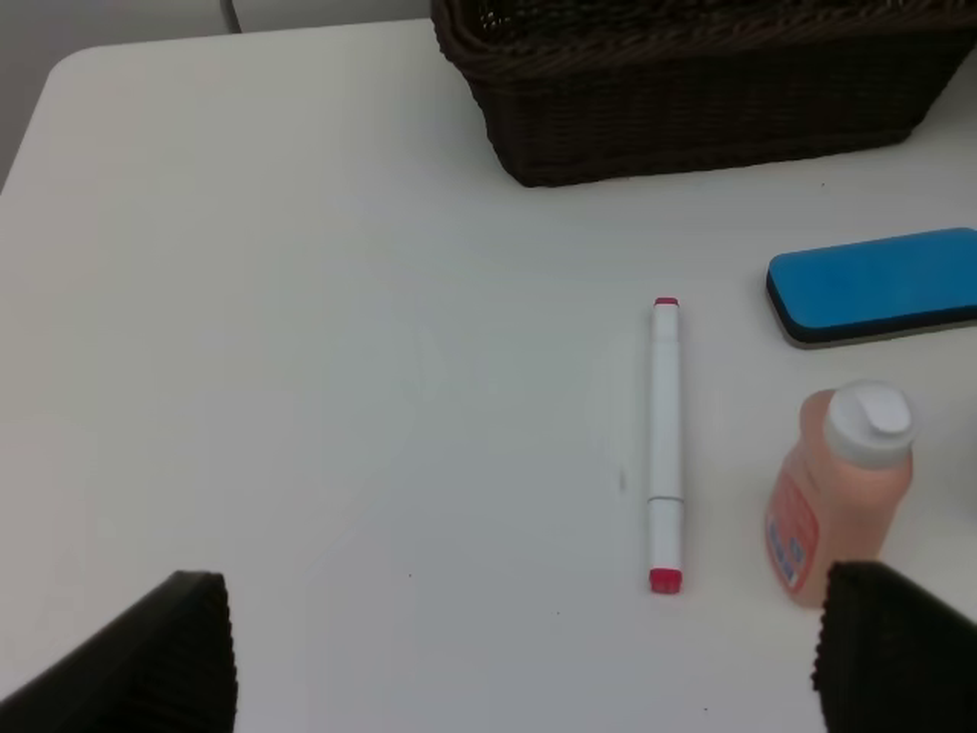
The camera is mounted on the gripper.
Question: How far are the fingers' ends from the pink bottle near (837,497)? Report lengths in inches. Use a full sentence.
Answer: The pink bottle near (837,497) sits 8.4 in from the gripper's fingertips.

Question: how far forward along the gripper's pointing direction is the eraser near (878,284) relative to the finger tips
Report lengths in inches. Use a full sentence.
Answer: The axial distance from the jaws to the eraser near (878,284) is 13.1 in.

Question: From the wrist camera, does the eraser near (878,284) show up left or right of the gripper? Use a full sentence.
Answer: Aligning the TCP with the eraser near (878,284) requires a shift to the right.

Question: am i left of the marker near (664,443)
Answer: yep

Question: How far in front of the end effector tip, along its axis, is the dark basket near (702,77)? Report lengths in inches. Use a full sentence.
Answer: The remaining forward travel before the fingers are even with the dark basket near (702,77) is 14.9 in.

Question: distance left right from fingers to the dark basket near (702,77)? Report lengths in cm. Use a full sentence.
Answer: Measured sideways from the fingers, the position of the dark basket near (702,77) is 10.1 cm to the right.

